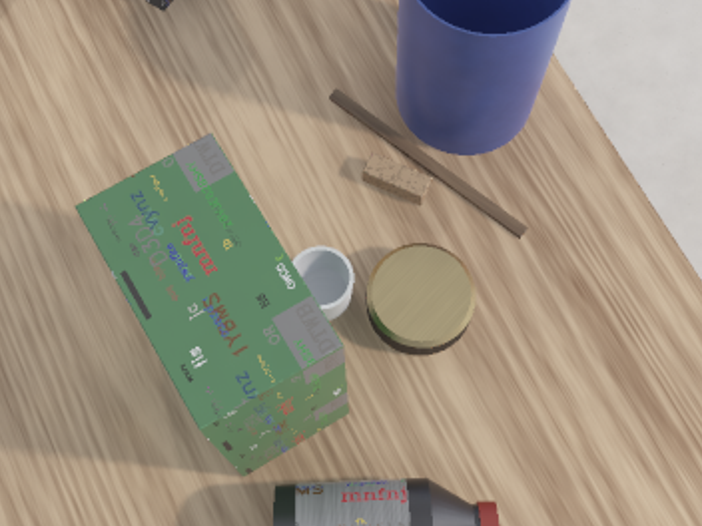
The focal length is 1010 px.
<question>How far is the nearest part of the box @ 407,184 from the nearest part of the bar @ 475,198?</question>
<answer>0.9 centimeters.</answer>
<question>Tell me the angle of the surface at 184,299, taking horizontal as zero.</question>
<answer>0°.</answer>
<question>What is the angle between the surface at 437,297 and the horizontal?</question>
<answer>0°.</answer>
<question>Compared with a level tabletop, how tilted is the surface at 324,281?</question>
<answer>1°.</answer>
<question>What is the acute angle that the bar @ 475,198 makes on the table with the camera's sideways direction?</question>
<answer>39°.</answer>
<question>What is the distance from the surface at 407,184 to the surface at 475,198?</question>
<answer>5.9 centimeters.</answer>
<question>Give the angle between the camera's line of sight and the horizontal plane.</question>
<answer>71°.</answer>
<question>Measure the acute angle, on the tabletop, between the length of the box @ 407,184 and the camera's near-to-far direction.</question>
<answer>63°.</answer>
